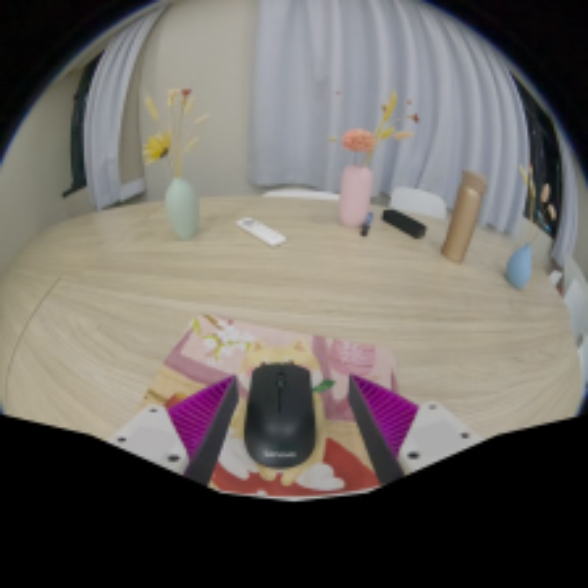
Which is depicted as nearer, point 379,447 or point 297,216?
point 379,447

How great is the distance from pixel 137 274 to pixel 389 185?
1084 mm

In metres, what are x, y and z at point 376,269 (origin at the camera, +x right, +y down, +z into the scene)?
(0.146, -0.043, 0.389)

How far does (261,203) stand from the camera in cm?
63.7

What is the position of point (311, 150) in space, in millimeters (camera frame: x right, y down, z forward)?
(76, -649, 903)

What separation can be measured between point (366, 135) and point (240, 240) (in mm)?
333

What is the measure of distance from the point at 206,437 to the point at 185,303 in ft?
0.841

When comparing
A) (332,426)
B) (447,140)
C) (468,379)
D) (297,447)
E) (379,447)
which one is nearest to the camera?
(379,447)

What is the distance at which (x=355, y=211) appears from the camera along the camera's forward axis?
1.591 feet

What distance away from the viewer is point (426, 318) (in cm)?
29.8

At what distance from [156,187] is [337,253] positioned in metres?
1.215

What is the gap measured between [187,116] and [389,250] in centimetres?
115.2

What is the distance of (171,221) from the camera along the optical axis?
16.27 inches

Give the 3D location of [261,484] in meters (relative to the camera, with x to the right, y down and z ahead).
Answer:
(-0.028, 0.159, 0.138)

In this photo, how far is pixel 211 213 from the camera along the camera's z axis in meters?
0.572

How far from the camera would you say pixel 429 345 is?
26.1 centimetres

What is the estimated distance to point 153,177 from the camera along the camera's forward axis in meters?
1.011

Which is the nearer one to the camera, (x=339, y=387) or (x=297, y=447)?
(x=297, y=447)

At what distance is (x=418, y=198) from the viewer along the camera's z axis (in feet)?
3.126

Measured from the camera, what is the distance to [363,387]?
0.135m

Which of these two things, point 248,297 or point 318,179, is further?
point 318,179

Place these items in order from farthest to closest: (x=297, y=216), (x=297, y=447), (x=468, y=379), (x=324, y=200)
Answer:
(x=324, y=200) → (x=297, y=216) → (x=468, y=379) → (x=297, y=447)

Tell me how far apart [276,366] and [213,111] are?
117.9cm
